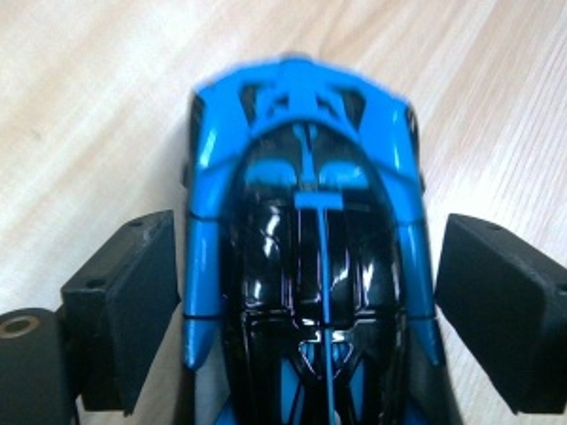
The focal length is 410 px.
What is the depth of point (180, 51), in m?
0.153
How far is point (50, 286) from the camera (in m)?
0.118
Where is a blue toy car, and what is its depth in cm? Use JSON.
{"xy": [310, 269], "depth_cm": 9.0}
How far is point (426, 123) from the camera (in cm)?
15.1
